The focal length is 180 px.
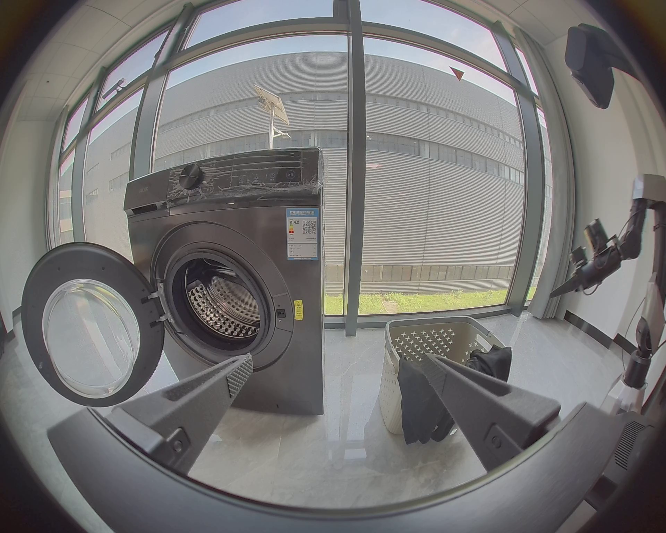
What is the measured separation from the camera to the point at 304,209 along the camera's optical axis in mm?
363

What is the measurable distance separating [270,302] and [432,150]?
117.4cm

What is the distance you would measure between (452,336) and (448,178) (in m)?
0.913

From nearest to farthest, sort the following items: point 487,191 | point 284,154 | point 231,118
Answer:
point 284,154, point 231,118, point 487,191

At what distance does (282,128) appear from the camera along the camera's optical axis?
841 mm

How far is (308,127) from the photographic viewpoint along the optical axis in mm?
845

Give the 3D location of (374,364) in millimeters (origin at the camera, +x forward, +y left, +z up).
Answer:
(854, -215, -506)

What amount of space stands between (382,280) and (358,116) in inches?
37.23

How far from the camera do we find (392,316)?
46.39 inches

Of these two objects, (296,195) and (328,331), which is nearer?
(296,195)

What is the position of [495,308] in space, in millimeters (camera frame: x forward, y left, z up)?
(1196, -1390, -358)

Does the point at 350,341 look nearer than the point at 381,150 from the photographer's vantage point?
No

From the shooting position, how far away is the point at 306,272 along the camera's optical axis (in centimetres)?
40.3

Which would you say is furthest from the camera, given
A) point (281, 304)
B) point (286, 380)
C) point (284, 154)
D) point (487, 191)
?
point (487, 191)

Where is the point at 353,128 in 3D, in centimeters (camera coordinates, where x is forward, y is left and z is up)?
(76.2, -9.9, 69.3)

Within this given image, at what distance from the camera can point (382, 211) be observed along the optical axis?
0.988m

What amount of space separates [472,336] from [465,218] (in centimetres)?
81.3

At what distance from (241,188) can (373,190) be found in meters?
0.787

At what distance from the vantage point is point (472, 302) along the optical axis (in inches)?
47.48

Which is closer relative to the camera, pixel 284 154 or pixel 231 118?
pixel 284 154

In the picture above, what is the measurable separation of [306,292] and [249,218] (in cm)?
21.0

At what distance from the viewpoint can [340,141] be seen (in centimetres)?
87.1

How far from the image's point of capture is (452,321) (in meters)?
0.609
